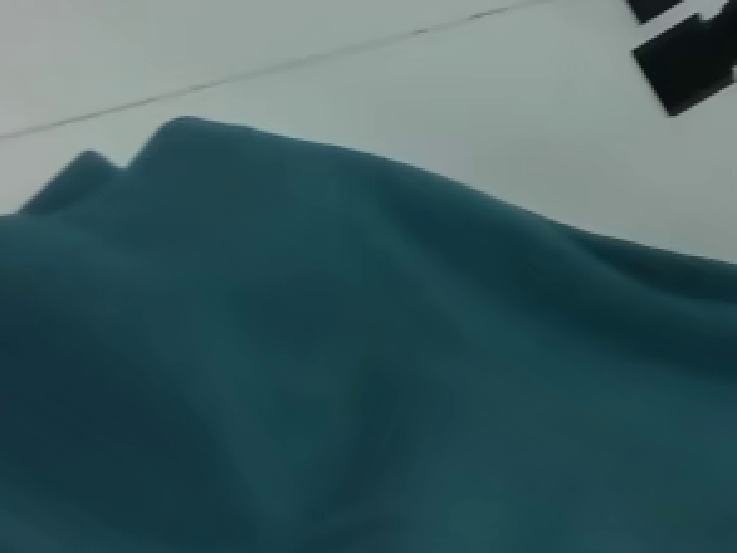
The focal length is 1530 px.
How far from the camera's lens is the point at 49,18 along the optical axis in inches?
21.11

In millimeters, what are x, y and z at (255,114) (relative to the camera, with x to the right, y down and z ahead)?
(-37, -53, 503)

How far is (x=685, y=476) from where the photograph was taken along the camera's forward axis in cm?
35.3

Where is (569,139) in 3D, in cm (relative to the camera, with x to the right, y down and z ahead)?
(7.1, -4.8, 54.5)

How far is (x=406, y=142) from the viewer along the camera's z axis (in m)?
0.512

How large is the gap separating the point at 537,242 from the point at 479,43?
0.227 metres

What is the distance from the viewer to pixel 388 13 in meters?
0.626

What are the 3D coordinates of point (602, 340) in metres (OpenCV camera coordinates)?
(0.060, 0.016, 0.395)

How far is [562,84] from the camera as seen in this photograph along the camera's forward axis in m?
0.598

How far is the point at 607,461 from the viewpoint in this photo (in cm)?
34.7

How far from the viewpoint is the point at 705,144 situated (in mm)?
574

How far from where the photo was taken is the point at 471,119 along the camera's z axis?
54.4 cm

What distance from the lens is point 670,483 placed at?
1.145ft
